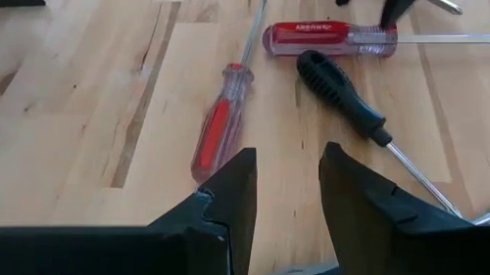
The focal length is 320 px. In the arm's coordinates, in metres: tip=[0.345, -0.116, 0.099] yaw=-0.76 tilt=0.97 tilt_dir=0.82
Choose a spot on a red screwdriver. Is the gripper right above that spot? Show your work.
Red screwdriver: at (215, 150)
Where the gripper would land: (277, 240)
Gap right in the image ≈ -0.041 m
Gap up in the image ≈ 0.052 m
Image right, in the arm's axes = (cos(yaw), sin(yaw)) = (cos(-0.76), sin(-0.76)) = (0.725, -0.689)
Image up, in the arm's axes = (-sin(yaw), cos(yaw)) = (0.689, 0.725)
Move = gap right × image right + gap up × image up = -0.041 × (0.725, -0.689) + 0.052 × (0.689, 0.725) = (0.006, 0.066) m
Target = tip + move = (0.345, -0.116) + (0.006, 0.066) = (0.351, -0.050) m
Distance to move = √(0.006² + 0.066²) = 0.066 m
Lined up (within 0.02 m)? 0.066 ≥ 0.02, so no
